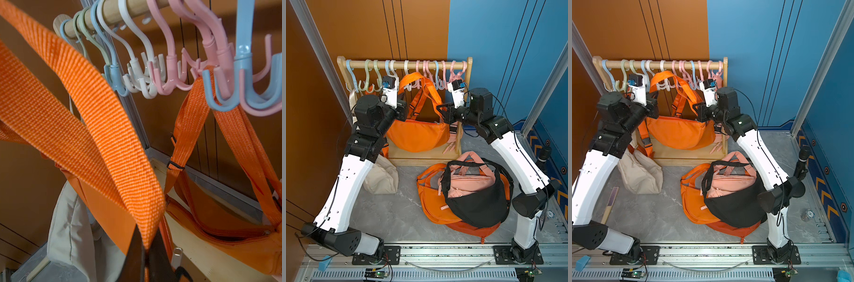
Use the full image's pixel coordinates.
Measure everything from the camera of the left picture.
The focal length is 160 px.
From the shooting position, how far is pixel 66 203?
1.404 feet

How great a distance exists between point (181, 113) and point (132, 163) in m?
0.15

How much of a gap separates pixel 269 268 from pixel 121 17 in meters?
0.48

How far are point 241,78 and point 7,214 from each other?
76.2cm

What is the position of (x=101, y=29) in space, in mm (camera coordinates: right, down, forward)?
(-57, -154, 232)

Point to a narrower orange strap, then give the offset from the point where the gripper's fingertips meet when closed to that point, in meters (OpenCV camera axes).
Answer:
(192,117), offset (0.060, -0.077, 0.098)

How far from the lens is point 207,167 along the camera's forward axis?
0.60m

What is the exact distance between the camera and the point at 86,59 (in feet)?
0.22

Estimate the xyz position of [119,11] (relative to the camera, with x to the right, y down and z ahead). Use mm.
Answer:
(-25, -144, 186)

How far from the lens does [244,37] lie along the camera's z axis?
11.1 cm

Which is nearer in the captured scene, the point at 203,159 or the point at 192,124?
the point at 192,124

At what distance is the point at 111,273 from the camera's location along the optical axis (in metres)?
0.47

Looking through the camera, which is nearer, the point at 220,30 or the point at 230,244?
the point at 220,30

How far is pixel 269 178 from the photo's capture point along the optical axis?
0.19 meters

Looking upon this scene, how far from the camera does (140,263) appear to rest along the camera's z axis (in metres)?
0.06

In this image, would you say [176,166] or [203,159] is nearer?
[176,166]

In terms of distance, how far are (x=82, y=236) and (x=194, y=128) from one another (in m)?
0.40

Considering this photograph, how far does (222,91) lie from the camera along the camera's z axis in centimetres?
13.5
